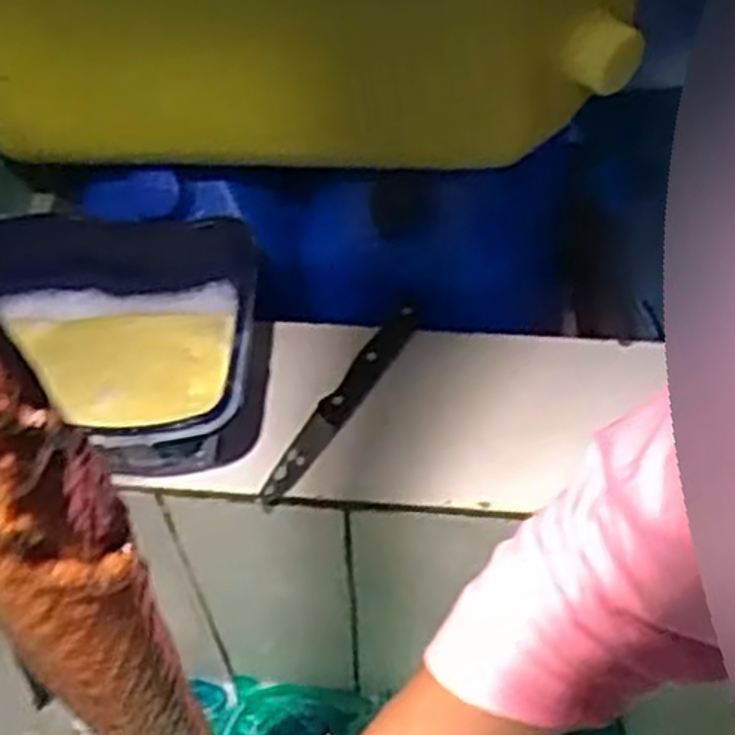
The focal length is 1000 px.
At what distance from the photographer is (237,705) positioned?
2.844 ft

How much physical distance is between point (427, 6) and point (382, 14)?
2.6cm

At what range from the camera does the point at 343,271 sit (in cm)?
72.2

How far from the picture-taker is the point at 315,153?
63.0 cm

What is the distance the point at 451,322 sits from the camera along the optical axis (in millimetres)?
805

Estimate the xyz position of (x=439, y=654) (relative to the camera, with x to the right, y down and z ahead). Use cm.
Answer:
(3.6, 14.4, 49.8)

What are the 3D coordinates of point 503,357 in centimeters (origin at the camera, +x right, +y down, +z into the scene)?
(8.9, -0.7, 65.9)

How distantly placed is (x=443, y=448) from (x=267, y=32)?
26.3 cm

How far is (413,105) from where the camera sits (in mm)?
602

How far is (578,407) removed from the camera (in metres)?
0.636

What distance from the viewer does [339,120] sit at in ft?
1.976

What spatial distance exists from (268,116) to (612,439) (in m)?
0.293

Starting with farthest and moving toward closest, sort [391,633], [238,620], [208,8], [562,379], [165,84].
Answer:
[238,620] → [391,633] → [562,379] → [165,84] → [208,8]

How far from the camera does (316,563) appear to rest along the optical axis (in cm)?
94.0

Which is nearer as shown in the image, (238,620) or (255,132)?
(255,132)

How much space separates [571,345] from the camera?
0.665 meters

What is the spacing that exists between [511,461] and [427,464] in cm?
5.2

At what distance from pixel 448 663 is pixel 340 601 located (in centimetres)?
46.8

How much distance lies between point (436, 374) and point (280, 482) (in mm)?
127

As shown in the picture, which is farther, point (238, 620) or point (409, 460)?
point (238, 620)

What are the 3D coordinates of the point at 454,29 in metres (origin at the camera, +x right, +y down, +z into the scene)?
(0.049, -0.190, 0.574)

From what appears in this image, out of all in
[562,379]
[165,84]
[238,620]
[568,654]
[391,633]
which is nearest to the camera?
[568,654]

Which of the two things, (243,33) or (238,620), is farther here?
(238,620)
